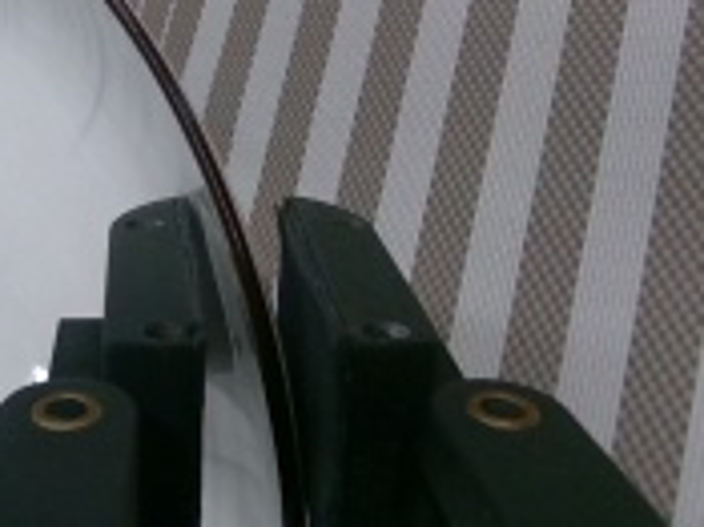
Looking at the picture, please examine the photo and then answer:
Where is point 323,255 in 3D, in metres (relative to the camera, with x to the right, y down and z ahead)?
(-0.003, -0.001, 0.090)

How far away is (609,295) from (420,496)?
0.114 m

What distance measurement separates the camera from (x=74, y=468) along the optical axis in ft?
0.194

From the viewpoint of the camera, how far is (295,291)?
89mm

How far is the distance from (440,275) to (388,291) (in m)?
0.115

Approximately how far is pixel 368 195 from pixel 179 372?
141 millimetres

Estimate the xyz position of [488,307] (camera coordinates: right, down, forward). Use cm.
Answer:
(2.7, 0.9, 19.1)

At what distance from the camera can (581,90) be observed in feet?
0.637

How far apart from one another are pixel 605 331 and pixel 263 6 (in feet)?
0.402

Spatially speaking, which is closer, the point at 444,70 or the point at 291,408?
the point at 291,408

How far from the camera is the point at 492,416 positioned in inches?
2.95

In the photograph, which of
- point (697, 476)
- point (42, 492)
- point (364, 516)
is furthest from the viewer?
point (697, 476)

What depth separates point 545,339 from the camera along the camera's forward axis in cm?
18.5

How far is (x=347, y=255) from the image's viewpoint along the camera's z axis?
90 millimetres

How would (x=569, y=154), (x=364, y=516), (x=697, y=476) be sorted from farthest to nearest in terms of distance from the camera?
(x=569, y=154) > (x=697, y=476) > (x=364, y=516)

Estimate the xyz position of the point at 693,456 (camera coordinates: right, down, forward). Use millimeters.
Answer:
(58, 33, 170)

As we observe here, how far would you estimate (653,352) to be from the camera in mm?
177

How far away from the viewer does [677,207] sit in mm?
181

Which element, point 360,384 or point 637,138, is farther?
point 637,138

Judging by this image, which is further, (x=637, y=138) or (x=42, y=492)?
(x=637, y=138)

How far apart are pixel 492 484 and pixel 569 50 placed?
14.8 cm

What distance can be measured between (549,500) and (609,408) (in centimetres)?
11.8

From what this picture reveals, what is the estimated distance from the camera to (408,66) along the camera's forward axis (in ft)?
0.699
